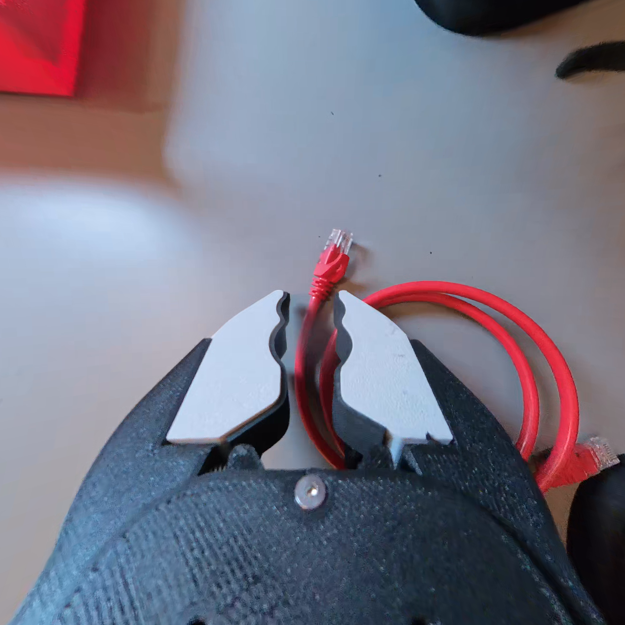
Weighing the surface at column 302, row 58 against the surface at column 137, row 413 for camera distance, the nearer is the surface at column 137, row 413.
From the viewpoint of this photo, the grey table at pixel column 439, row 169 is 6.1 inches away.
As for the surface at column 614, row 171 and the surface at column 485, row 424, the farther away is the surface at column 614, row 171.
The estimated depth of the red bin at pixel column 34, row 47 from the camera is 4.8 inches.
